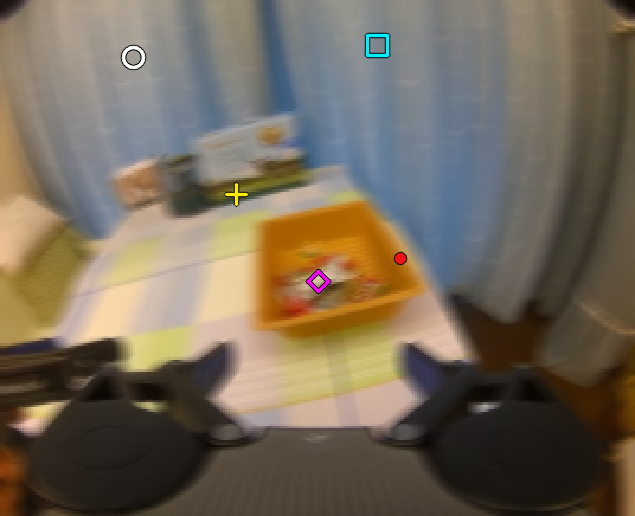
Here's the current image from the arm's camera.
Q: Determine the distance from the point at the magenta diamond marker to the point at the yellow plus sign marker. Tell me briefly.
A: 0.483 metres or so.
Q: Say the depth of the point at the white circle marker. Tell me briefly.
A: About 0.724 metres.
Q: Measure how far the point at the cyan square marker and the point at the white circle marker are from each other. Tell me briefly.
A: approx 0.873 metres
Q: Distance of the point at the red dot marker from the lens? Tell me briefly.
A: 0.406 metres.
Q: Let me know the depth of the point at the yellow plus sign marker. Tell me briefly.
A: Maybe 0.786 metres.
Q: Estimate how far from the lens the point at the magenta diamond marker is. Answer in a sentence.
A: The depth is 0.429 metres.
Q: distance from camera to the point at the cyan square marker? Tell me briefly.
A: Depth: 0.674 metres.
